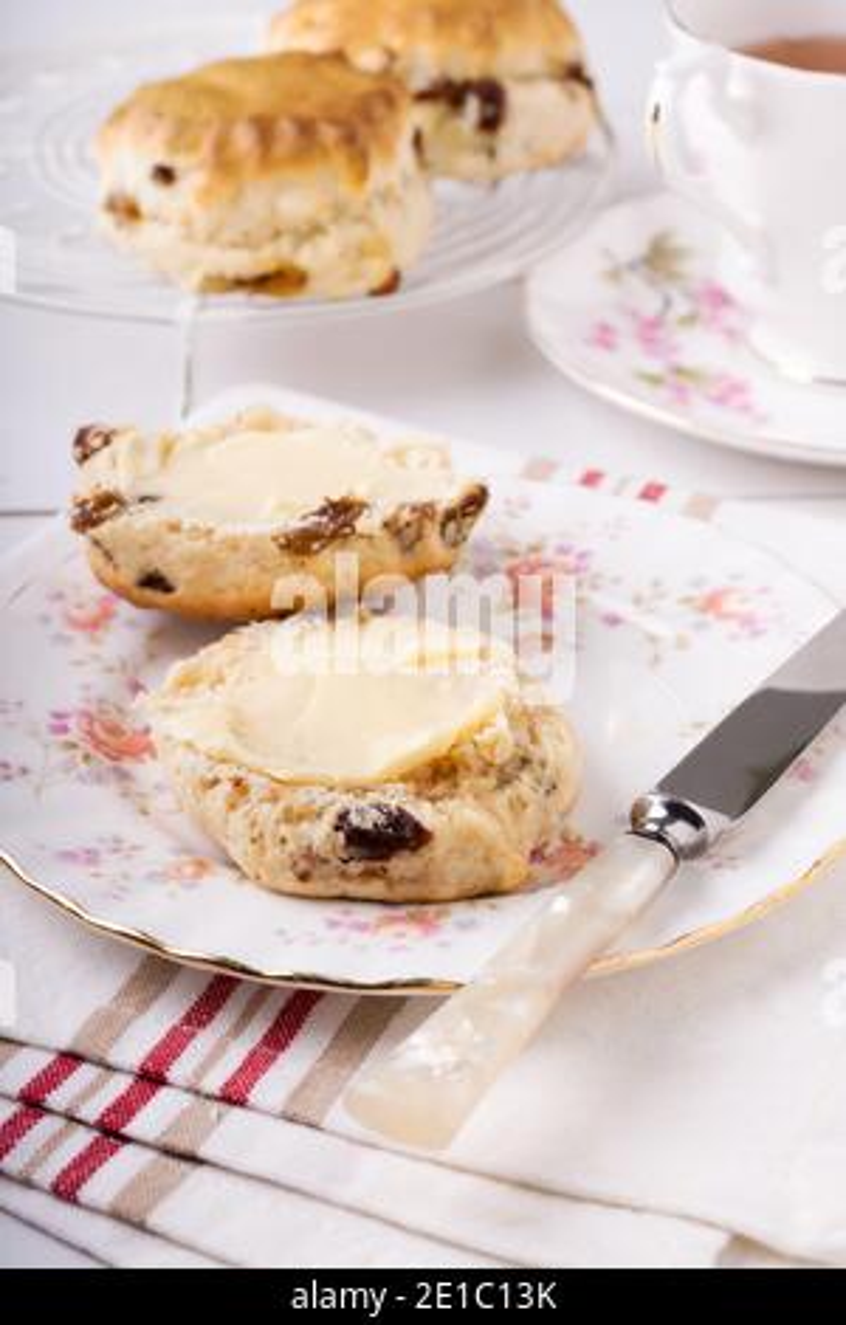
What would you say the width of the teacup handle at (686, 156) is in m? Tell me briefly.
That'd be about 0.022 m.
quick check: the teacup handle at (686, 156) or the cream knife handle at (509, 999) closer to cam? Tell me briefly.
The cream knife handle is closest.
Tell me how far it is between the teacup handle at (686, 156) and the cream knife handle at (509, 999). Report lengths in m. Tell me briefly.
About 0.245 m, straight-line.
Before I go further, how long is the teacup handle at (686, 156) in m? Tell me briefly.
Probably 0.048 m.
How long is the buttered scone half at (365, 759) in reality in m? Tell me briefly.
Looks like 0.068 m.
